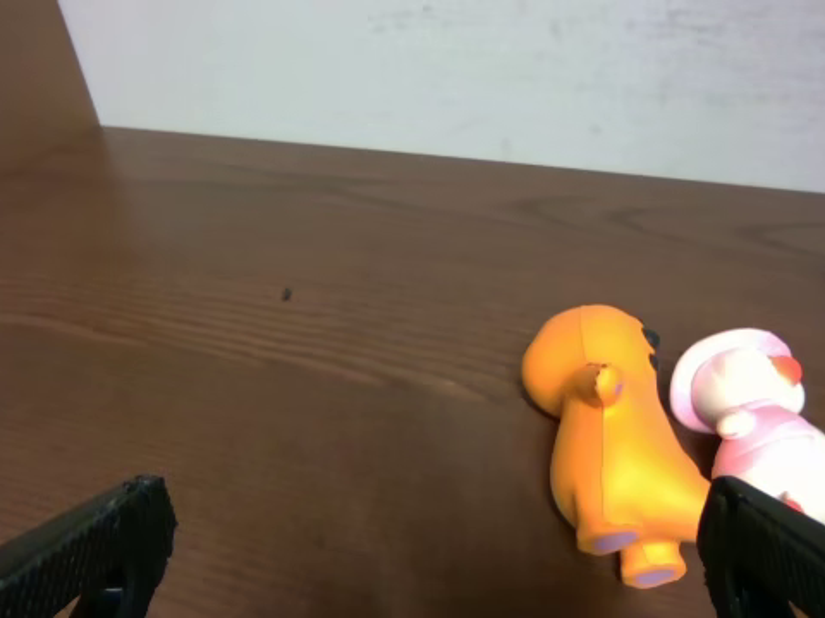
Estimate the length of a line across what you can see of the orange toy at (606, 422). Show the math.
Actual size ~ 13.1 cm
Edges: (568, 312), (663, 582)
Size in pixels = sqrt((663 - 568)**2 + (582 - 312)**2) = 286 px
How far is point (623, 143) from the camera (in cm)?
56.5
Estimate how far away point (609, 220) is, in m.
0.50
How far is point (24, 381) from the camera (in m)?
0.33
